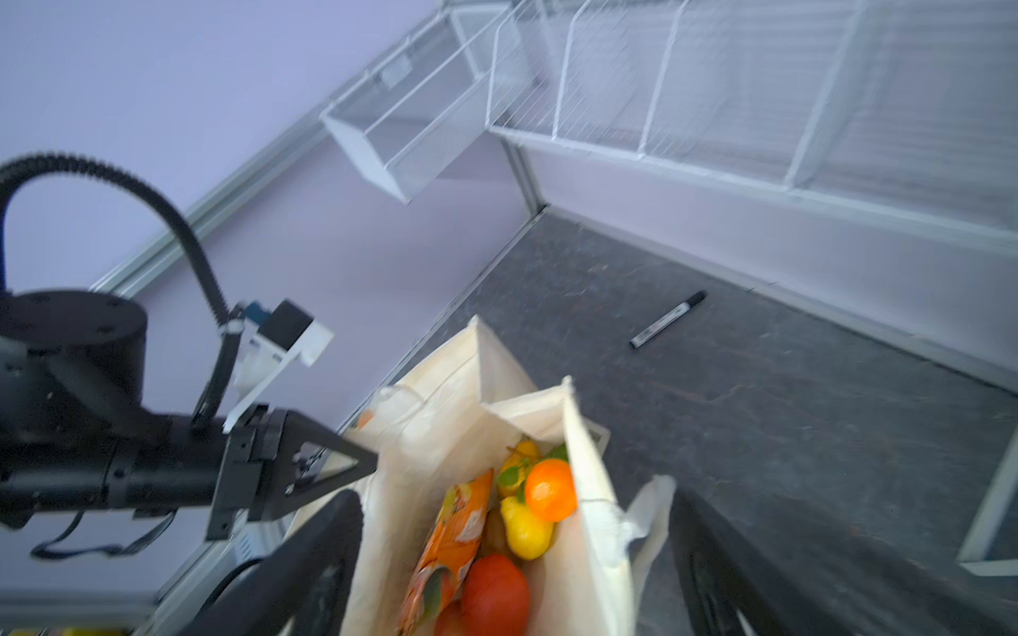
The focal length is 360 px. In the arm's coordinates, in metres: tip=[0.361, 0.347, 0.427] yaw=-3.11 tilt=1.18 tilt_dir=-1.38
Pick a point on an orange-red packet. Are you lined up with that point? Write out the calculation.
Orange-red packet: at (455, 542)
Where the gripper would land, going straight down: (613, 570)
Gap right in the picture ≈ -0.168 m
Gap up in the picture ≈ 0.035 m
Picture right, in the arm's axes = (cos(yaw), sin(yaw)) = (cos(-3.11), sin(-3.11)) = (-1.000, -0.032)
Picture up, in the arm's axes = (-sin(yaw), cos(yaw)) = (0.032, -1.000)
Move = gap right × picture right + gap up × picture up = -0.168 × (-1.000, -0.032) + 0.035 × (0.032, -1.000) = (0.169, -0.030) m
Goal = tip + move = (0.361, 0.347) + (0.169, -0.030) = (0.530, 0.317) m
Length of the move = √(0.169² + (-0.030)²) = 0.172 m
Lined up (within 0.02 m)? 0.172 ≥ 0.02, so no
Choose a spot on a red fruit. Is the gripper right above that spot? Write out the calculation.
Red fruit: at (493, 598)
Where the gripper would land, going straight down: (613, 570)
Gap right in the picture ≈ -0.142 m
Gap up in the picture ≈ -0.007 m
Picture right, in the arm's axes = (cos(yaw), sin(yaw)) = (cos(-3.11), sin(-3.11)) = (-1.000, -0.032)
Picture up, in the arm's axes = (-sin(yaw), cos(yaw)) = (0.032, -1.000)
Move = gap right × picture right + gap up × picture up = -0.142 × (-1.000, -0.032) + (-0.007) × (0.032, -1.000) = (0.142, 0.012) m
Goal = tip + move = (0.361, 0.347) + (0.142, 0.012) = (0.503, 0.359) m
Length of the move = √(0.142² + 0.012²) = 0.143 m
Lined up (within 0.02 m)? 0.143 ≥ 0.02, so no
